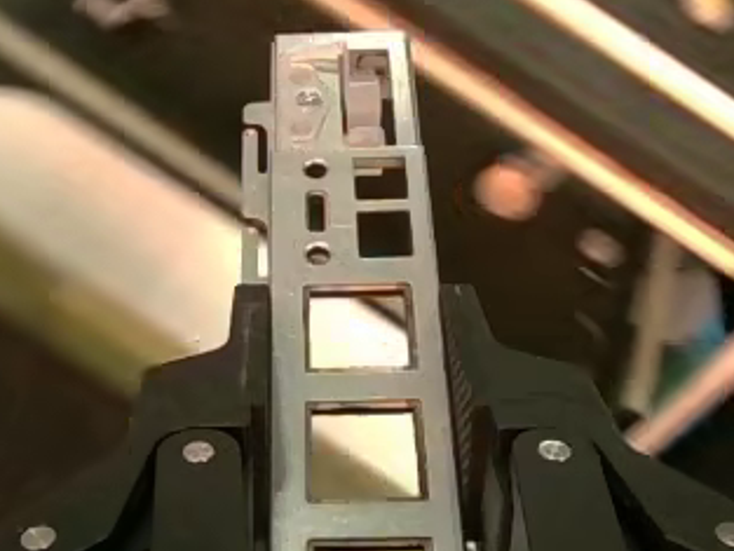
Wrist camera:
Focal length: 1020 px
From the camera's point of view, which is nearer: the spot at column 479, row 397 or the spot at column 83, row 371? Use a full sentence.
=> Weighing the spot at column 479, row 397 against the spot at column 83, row 371 for camera distance, the nearer is the spot at column 479, row 397.
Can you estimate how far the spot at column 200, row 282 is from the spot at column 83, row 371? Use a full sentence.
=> Measured in 3D, the distance from the spot at column 83, row 371 to the spot at column 200, row 282 is 0.109 meters.
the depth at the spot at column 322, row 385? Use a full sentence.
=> Along the camera's viewing axis, the spot at column 322, row 385 is 0.154 meters out.
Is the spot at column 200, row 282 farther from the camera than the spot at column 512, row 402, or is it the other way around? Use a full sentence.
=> Depth comparison of the spot at column 200, row 282 and the spot at column 512, row 402: the farther is the spot at column 200, row 282.
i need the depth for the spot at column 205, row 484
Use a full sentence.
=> The spot at column 205, row 484 lies at roughly 0.113 meters from the camera.
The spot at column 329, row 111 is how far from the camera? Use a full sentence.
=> Relative to the camera, the spot at column 329, row 111 sits at a depth of 0.189 meters.
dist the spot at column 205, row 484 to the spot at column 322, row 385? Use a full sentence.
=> The direct distance between the spot at column 205, row 484 and the spot at column 322, row 385 works out to 0.043 meters.
